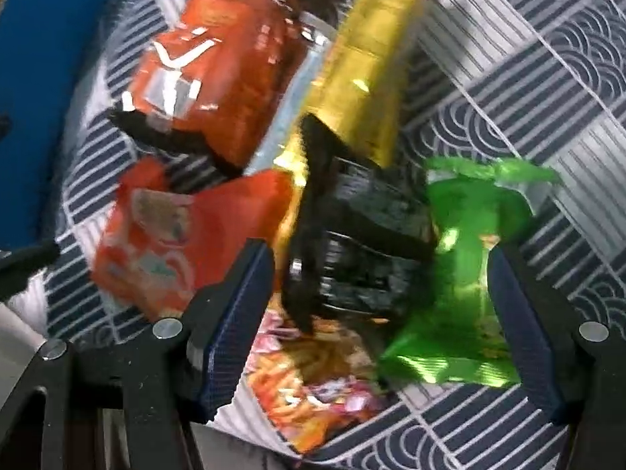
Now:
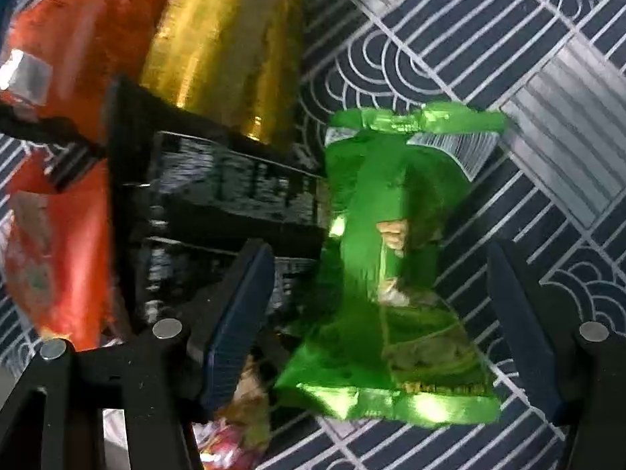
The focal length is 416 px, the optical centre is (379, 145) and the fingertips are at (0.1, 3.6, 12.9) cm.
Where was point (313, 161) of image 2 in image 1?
[411, 193]
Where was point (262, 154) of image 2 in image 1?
[392, 183]
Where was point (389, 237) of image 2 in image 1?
[488, 244]
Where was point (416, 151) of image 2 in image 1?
[503, 190]
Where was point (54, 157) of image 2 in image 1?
[162, 163]
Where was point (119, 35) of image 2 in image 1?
[255, 72]
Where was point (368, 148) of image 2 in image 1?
[467, 185]
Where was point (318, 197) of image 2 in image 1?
[423, 218]
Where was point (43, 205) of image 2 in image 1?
[184, 203]
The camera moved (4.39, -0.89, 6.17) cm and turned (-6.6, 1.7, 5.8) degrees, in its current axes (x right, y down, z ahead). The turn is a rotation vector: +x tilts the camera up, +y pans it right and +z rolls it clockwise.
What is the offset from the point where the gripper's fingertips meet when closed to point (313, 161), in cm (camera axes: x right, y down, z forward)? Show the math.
Match in image 1: (411, 193)
Lens distortion: small
Corrected for the turn = (411, 193) rotated by (6.6, -1.7, -5.8) degrees = (401, 142)
Shift in x = 401 - 313 = 88 px
Pixels from centre = 401 - 379 = 22 px
Depth = (focal length * move right - pixels from centre * move ahead) / shift = (416 * 4.39 - 22 * 6.17) / 88 = (1826.24 - 135.74) / 88 = 1690.5 / 88 = 19.2 cm
Right of the camera = (x - centre x) * depth / focal length = (313 - 379) * 19.2 / 416 = -3.0 cm
Down from the camera = (y - centre y) * depth / focal length = (161 - 145) * 19.2 / 416 = 0.7 cm
From the fingertips = (right, down, depth) - fingertips = (-3.0, 0.7, 19.2) - (0.1, 3.6, 12.9) = (-3.1, -2.9, 6.3) cm
Would closing now pinch that exact spot? no
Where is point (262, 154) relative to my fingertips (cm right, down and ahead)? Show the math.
Match in image 1: (392, 183)
Lens distortion: small
Corrected for the turn = (392, 183) rotated by (6.6, -1.7, -5.8) degrees = (381, 134)
Shift in x = 381 - 262 = 119 px
Pixels from centre = 381 - 379 = 2 px
Depth = (focal length * move right - pixels from centre * move ahead) / shift = (416 * 4.39 - 2 * 6.17) / 119 = (1826.24 - 12.34) / 119 = 1813.9 / 119 = 15.2 cm
Right of the camera = (x - centre x) * depth / focal length = (262 - 379) * 15.2 / 416 = -4.3 cm
Down from the camera = (y - centre y) * depth / focal length = (154 - 145) * 15.2 / 416 = 0.3 cm
From the fingertips = (right, down, depth) - fingertips = (-4.3, 0.3, 15.2) - (0.1, 3.6, 12.9) = (-4.4, -3.3, 2.3) cm
Would closing now pinch that exact spot? no
